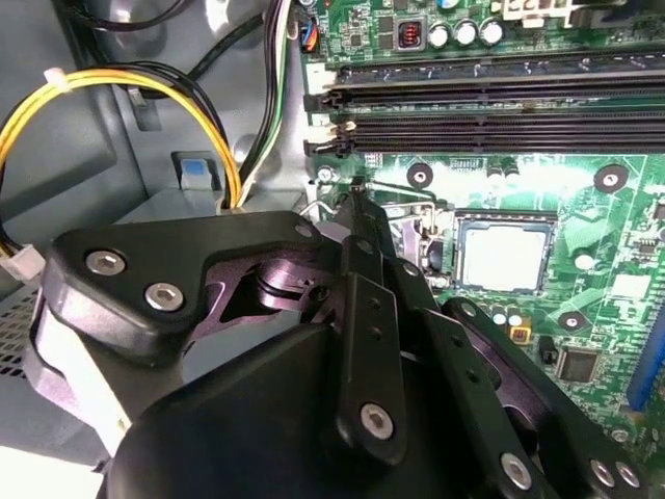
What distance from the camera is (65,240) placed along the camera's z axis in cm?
7.3

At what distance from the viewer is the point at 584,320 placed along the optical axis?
0.654 ft

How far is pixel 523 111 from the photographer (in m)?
0.157

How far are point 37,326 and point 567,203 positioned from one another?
0.610 ft

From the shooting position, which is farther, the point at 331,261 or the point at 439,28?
the point at 439,28

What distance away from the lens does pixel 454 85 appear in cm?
15.5

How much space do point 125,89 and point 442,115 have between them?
6.23 inches

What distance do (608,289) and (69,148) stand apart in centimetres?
25.9

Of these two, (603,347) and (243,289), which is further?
(603,347)

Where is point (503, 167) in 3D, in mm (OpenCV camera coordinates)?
(72, -33, 172)

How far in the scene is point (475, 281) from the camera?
0.199 metres

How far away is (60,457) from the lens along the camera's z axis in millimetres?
93

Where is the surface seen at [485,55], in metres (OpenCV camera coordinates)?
(0.057, -0.070, 0.150)

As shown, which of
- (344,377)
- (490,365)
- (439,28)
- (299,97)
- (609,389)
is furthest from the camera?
(609,389)

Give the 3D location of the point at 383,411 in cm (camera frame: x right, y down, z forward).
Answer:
(0.9, 2.7, 6.7)

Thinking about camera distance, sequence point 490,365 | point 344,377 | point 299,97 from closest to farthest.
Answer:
point 344,377 < point 490,365 < point 299,97

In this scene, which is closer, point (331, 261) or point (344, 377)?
point (344, 377)

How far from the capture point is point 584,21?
0.126 meters

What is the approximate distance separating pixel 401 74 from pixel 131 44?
0.137 meters

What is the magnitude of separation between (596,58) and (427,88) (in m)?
0.056

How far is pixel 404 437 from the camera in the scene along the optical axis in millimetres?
65

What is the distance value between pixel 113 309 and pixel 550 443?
0.093 metres

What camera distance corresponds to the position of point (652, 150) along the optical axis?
0.150 metres
